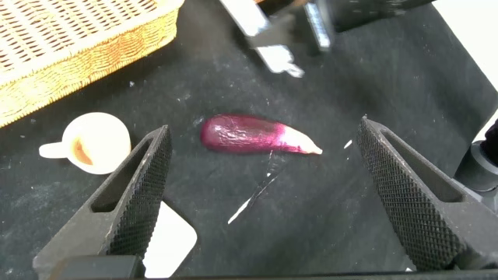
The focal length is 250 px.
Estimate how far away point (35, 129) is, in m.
0.247
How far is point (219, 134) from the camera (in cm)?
28.3
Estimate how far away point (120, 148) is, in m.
0.253
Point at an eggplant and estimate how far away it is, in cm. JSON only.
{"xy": [257, 134], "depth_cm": 30.0}
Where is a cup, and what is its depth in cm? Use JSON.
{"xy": [92, 141], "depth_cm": 25.1}
